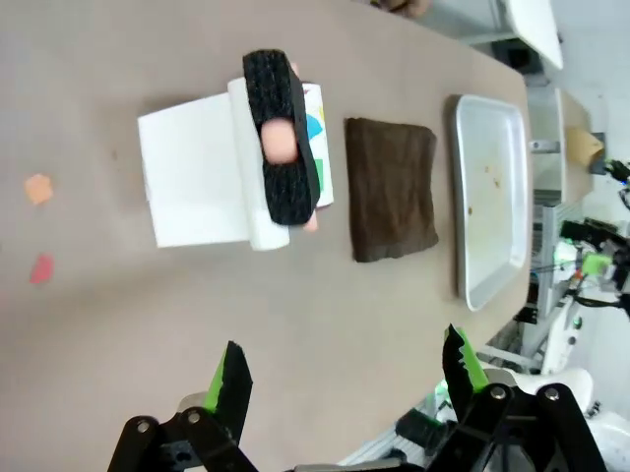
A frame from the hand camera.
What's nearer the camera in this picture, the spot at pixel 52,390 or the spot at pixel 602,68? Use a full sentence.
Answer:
Comparing the spot at pixel 52,390 and the spot at pixel 602,68, the smaller distance from the camera belongs to the spot at pixel 52,390.
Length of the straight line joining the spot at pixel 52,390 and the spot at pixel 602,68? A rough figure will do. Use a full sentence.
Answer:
As the crow flies, the spot at pixel 52,390 to the spot at pixel 602,68 is 4.10 m.
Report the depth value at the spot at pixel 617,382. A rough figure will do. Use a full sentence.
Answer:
The image puts the spot at pixel 617,382 at a depth of 2.63 m.
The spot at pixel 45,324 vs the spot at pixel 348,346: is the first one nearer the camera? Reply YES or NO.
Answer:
YES.
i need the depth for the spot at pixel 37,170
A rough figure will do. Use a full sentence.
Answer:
From the look of it, the spot at pixel 37,170 is 0.19 m from the camera.
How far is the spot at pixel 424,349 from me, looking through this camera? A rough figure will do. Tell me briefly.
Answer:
The depth of the spot at pixel 424,349 is 0.55 m.
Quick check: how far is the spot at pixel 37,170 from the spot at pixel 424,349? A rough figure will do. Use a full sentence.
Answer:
The 3D distance between the spot at pixel 37,170 and the spot at pixel 424,349 comes to 0.55 m.
